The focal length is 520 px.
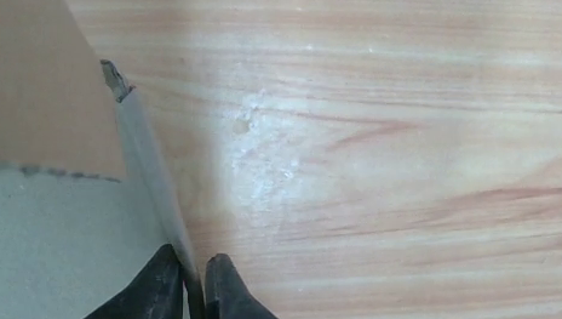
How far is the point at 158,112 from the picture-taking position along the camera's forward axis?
0.15 metres

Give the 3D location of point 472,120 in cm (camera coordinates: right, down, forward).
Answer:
(6.0, -1.2, 17.5)

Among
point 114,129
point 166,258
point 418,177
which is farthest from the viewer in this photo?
point 418,177

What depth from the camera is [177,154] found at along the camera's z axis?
0.16m

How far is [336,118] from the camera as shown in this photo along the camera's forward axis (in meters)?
0.17

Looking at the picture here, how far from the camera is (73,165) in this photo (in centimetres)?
14.6

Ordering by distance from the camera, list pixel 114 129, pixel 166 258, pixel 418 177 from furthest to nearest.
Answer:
pixel 418 177 → pixel 114 129 → pixel 166 258

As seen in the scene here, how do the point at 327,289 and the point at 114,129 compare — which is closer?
the point at 114,129

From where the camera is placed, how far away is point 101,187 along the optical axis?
0.15 meters

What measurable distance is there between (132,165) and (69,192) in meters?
0.02

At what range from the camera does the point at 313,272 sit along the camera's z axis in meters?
0.17

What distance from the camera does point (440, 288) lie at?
0.18 metres

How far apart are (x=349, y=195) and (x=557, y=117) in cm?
7.2

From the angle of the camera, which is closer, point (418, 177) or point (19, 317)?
point (19, 317)

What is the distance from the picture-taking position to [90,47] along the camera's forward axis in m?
0.15

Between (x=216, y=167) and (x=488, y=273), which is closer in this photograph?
(x=216, y=167)

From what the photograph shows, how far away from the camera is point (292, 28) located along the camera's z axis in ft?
0.52

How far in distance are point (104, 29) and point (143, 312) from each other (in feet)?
0.29

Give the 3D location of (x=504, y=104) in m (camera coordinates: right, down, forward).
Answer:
(0.070, -0.017, 0.177)

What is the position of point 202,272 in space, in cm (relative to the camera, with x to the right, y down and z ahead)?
(-2.6, 3.7, 16.6)

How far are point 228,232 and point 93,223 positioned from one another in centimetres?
4.2
